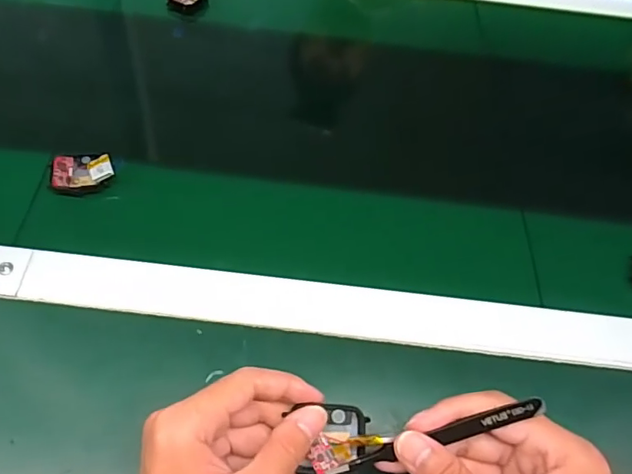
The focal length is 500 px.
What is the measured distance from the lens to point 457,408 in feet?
0.932

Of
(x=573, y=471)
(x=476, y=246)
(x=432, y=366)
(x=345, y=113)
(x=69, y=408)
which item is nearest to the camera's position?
(x=573, y=471)

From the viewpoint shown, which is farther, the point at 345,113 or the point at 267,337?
the point at 345,113

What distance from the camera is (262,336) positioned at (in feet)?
1.166

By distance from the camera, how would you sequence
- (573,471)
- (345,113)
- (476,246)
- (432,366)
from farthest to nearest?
(345,113), (476,246), (432,366), (573,471)

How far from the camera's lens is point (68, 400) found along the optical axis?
1.025 feet

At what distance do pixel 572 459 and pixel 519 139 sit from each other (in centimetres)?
103.8

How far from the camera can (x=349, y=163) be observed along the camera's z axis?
1233 mm

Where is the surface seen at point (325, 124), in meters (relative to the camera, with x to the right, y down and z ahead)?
(0.020, -0.266, 1.204)

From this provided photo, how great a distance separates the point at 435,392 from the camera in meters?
0.358

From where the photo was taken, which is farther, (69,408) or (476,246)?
(476,246)

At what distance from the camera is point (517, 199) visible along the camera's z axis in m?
1.256

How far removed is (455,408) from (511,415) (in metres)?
0.028

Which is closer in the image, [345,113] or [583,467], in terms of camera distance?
[583,467]

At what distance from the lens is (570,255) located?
0.490 metres

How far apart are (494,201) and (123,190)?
1012 mm

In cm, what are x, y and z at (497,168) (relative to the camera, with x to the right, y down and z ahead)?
(43.6, -16.7, 128.9)

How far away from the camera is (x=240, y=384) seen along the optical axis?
10.50 inches

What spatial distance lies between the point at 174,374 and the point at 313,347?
98mm

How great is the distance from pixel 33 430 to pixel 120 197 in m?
0.197

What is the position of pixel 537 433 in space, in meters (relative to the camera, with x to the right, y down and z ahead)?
(0.112, 0.101, 0.273)

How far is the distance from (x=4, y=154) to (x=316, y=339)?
0.311 m

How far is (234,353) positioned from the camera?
1.137 ft
